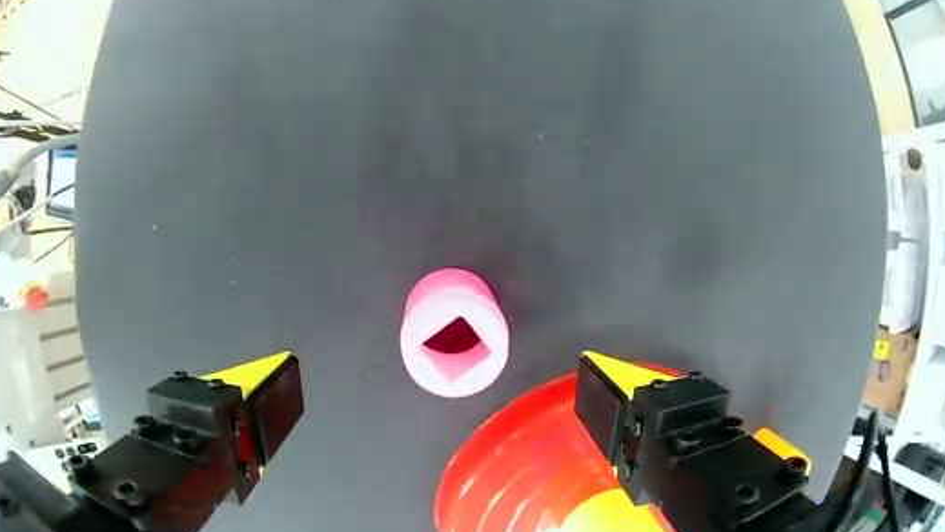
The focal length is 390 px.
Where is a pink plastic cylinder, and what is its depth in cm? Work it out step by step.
Position in the image: (456, 336)
Endpoints: (401, 332), (507, 332)
Size in the image = 507 − 401 = 106 px
Actual size ≈ 3.3 cm
Distance = focal length × actual size / size in the image = 390 × 3.3 / 106 = 12.1 cm
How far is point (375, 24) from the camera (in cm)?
16.7
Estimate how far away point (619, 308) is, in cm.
17.0
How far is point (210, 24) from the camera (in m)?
0.16
